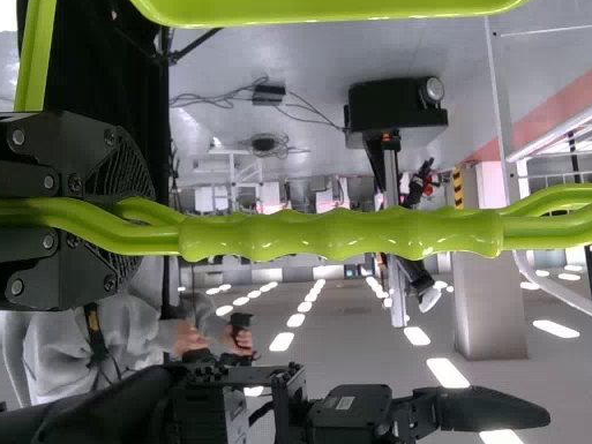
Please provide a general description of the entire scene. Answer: The view appears upside down and shows a large indoor space with a grey floor and rows of bright ceiling lights. A lime-green bar with a ridged grip crosses the foreground, with black mechanical parts at the left and bottom edges. A person in a grey top stands at the left, and equipment and cables are visible in the background.
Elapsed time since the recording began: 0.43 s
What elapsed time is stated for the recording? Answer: The stated elapsed time is 0.43 s.
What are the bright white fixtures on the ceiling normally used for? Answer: They are normally used to illuminate the room.
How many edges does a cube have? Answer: A cube has twelve edges.
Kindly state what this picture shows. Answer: The picture shows a lime-green ridged handle close to the camera, with an inverted view of a spacious indoor work area behind it.
Can you tell how far the basket handle at (342, 235) is from the camera (centimetres)? Answer: 14.5 centimetres.
What distance separates the basket handle at (342, 235) from the spot at (256, 17) (centimetres)? Answer: 24.6 centimetres.
